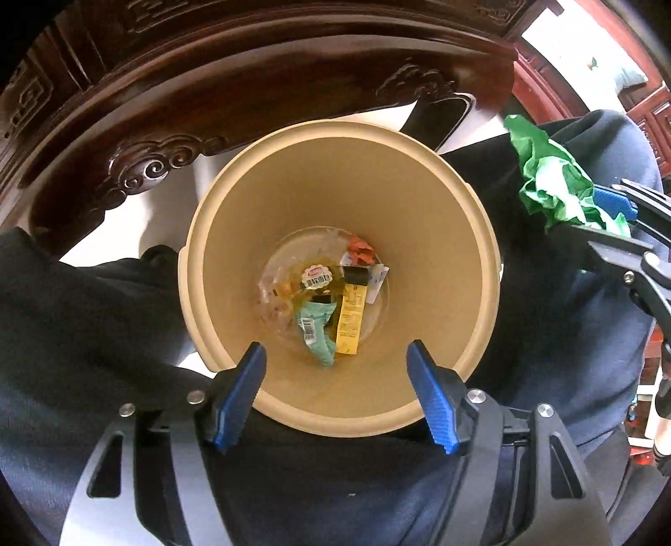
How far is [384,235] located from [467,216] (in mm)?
159

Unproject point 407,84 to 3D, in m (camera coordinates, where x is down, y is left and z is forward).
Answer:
(-0.220, -0.079, 0.221)

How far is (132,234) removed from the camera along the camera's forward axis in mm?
410

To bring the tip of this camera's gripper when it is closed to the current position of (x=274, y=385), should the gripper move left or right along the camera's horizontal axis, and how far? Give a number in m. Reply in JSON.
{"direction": "left", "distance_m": 0.056}

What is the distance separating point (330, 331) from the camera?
40.6 cm

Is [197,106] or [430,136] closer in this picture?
[197,106]

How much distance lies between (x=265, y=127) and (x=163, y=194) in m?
0.372

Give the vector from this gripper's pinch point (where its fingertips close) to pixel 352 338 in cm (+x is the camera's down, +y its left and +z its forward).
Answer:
(5.5, -2.5, 26.9)

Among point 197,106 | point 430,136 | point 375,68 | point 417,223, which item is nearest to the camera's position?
point 197,106

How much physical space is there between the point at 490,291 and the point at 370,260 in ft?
0.755

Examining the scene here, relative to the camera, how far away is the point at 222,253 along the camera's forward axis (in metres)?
0.227

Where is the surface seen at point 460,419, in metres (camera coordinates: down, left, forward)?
(0.043, -0.038, 0.065)

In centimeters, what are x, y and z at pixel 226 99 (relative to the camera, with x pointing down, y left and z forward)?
(-14.7, 9.0, 15.8)

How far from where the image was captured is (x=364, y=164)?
0.268m

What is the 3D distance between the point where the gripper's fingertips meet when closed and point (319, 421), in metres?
0.099

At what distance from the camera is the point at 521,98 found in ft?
1.509

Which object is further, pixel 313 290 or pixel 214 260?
pixel 313 290

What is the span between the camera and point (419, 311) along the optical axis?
336mm

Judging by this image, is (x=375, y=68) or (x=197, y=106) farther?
(x=375, y=68)

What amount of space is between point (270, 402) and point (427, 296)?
0.234 meters

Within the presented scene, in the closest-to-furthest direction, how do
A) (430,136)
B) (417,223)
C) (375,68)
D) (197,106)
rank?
(197,106), (375,68), (417,223), (430,136)

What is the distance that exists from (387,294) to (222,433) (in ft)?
1.266

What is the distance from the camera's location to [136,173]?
0.525ft

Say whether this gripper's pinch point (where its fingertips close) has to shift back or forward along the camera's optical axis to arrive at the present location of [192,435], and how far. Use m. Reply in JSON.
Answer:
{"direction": "back", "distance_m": 0.078}

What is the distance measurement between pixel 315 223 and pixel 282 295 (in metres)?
0.125

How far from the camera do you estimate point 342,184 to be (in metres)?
0.305

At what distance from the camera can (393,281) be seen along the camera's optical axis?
414mm
